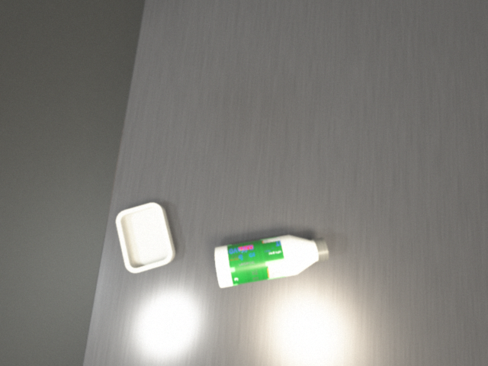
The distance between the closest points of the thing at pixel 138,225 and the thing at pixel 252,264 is 6 centimeters.
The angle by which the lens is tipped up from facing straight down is 10°.
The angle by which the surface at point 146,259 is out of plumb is 90°.
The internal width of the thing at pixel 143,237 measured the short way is 5 centimeters.
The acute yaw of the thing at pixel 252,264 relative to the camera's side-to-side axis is 9°.
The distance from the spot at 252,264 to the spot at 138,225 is 17 centimeters.
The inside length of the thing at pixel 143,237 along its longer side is 7 centimeters.
